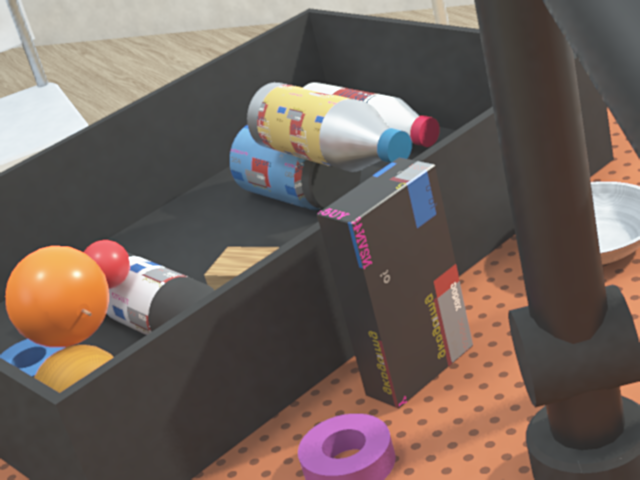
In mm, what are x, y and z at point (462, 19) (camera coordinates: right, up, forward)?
(468, 725, 4017)

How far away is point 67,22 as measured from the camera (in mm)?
4787

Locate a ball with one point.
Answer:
[110, 261]

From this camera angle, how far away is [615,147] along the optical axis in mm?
1190

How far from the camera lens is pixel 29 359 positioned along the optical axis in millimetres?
1079

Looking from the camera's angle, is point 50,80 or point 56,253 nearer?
point 56,253

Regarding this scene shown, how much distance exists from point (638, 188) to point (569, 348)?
14.10 inches

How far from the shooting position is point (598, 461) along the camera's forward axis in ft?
2.49

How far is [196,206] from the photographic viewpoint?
1.29 metres

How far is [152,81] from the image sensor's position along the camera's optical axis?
4208mm

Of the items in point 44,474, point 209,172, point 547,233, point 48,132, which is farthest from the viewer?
point 48,132

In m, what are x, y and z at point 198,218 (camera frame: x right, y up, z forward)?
(-0.125, 0.022, 1.262)

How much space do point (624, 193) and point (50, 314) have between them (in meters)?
0.50

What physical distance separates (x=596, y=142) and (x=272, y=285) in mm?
396

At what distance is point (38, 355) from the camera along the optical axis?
1.08 meters

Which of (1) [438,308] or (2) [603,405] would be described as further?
(1) [438,308]

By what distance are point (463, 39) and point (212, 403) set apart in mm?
511

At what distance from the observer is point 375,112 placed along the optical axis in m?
1.08
